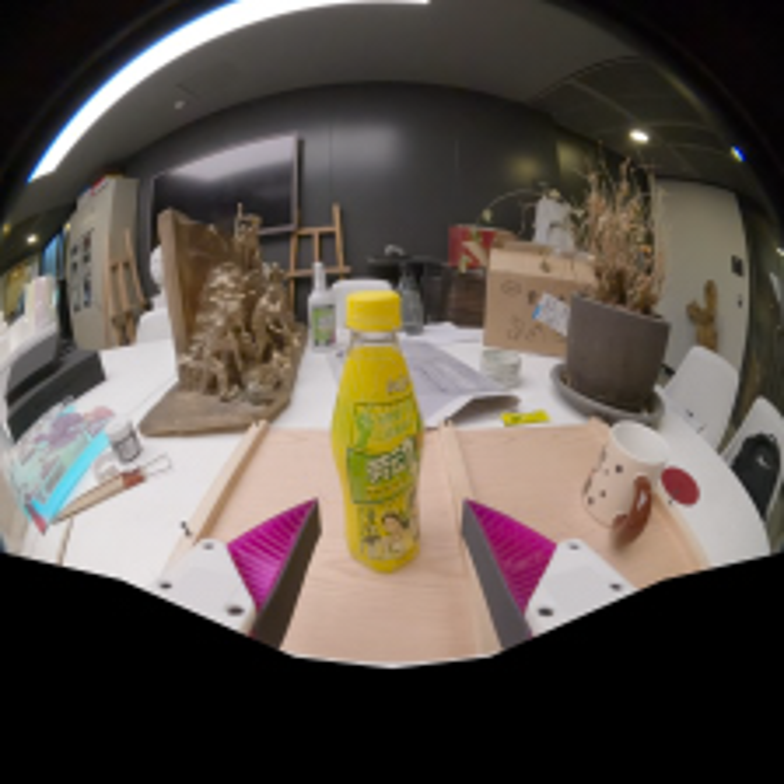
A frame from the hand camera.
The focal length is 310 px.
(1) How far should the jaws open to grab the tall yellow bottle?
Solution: 5.5 cm
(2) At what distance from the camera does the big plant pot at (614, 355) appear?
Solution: 41.0 cm
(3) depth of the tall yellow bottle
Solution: 17.7 cm
